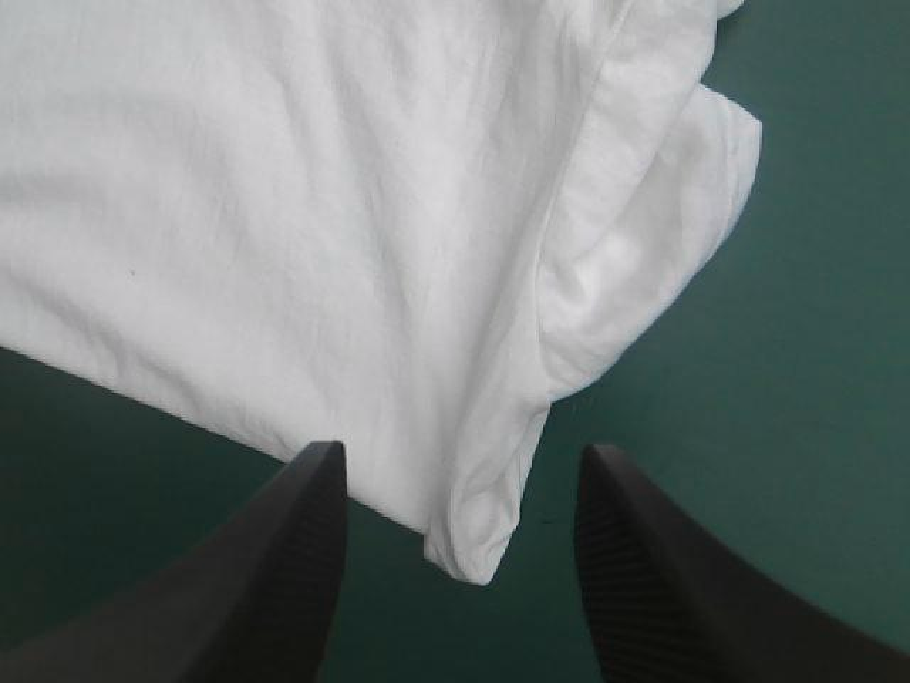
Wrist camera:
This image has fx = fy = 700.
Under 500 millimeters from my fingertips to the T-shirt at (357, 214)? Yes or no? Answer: Yes
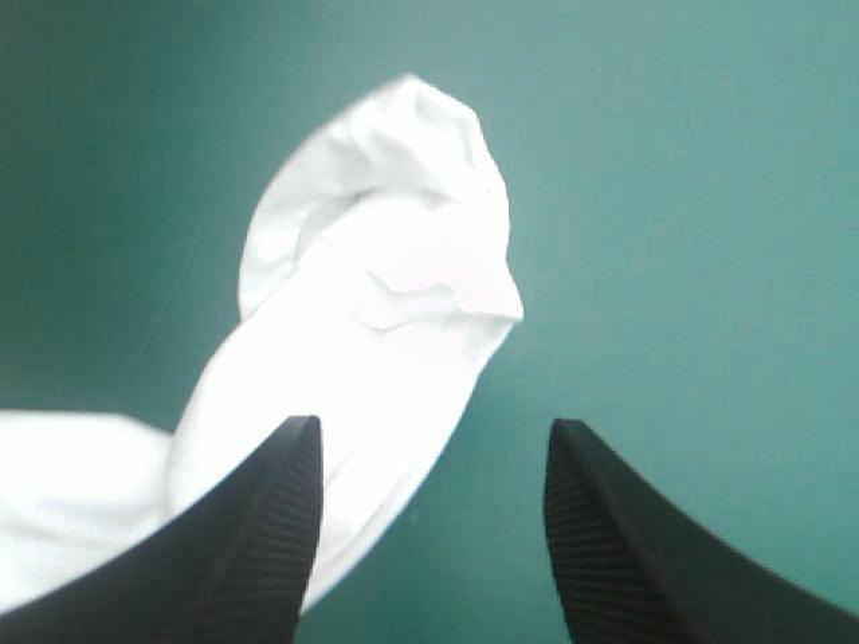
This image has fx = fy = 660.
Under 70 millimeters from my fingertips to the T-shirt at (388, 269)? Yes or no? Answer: No
